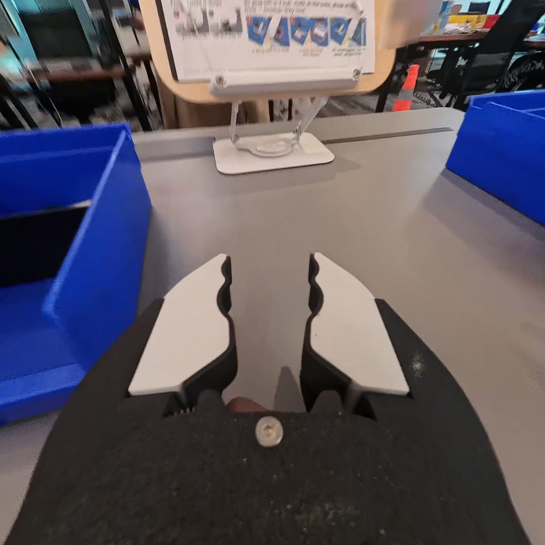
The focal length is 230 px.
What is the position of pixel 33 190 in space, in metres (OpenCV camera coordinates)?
(-0.308, -0.107, 0.296)

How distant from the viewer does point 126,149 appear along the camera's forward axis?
0.825ft

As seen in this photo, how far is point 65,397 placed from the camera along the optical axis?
0.453 feet

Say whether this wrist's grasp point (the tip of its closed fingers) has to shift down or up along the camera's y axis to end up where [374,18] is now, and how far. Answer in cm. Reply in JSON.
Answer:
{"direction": "up", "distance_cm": 34.7}

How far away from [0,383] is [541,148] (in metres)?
0.548

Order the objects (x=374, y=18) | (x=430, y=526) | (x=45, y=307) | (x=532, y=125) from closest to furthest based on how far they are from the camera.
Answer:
(x=430, y=526)
(x=45, y=307)
(x=532, y=125)
(x=374, y=18)

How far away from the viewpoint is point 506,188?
0.327m

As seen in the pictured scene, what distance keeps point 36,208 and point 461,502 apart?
46.3cm

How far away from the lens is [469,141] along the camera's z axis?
0.361m

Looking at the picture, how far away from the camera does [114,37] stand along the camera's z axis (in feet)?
4.132

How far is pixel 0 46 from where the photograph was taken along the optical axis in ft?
5.231

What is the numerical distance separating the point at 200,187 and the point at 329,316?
360 millimetres

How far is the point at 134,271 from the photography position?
223 millimetres

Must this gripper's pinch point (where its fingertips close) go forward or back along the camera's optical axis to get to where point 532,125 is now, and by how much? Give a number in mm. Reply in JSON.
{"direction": "forward", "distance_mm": 138}

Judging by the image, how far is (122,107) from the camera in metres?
2.378

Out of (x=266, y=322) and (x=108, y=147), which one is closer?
(x=266, y=322)

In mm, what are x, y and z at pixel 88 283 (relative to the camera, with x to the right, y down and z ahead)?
(-109, 6, 136)

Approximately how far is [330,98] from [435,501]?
15.196ft

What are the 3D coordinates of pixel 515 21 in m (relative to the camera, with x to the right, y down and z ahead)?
(1.913, -1.976, 1.802)

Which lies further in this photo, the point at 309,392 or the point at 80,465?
the point at 309,392

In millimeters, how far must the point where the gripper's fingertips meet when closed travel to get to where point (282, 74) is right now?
298

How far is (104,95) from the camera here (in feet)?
6.351

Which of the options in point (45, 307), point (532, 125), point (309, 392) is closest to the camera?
point (45, 307)

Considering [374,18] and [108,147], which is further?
[374,18]

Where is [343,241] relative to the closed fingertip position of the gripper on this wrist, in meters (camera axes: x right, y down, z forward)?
(0.089, -0.029, 0.140)

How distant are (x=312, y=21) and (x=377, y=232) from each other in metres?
0.295

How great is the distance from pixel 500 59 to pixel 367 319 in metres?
3.434
